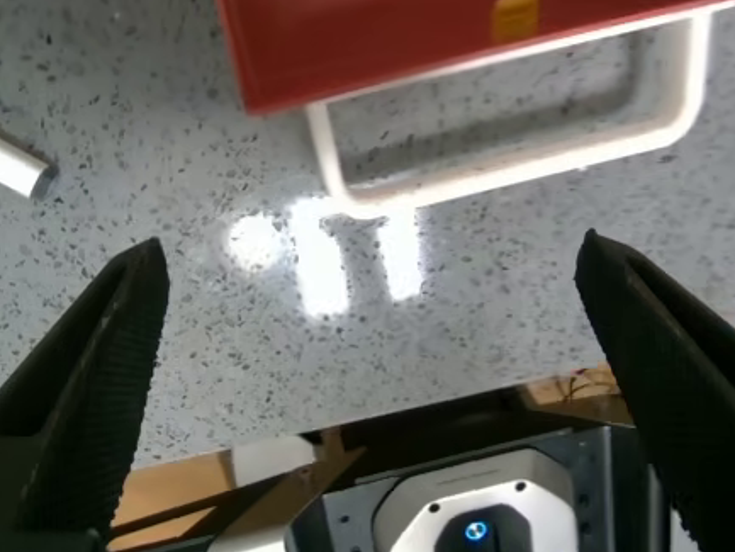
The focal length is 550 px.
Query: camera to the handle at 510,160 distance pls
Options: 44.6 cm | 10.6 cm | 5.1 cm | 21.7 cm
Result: 21.7 cm
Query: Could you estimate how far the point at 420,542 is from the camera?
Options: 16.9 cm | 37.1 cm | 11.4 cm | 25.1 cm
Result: 37.1 cm
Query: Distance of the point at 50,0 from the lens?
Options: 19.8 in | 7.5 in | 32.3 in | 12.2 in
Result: 7.5 in
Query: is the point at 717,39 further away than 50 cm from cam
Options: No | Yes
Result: No
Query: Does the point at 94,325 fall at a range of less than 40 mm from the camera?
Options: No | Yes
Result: No
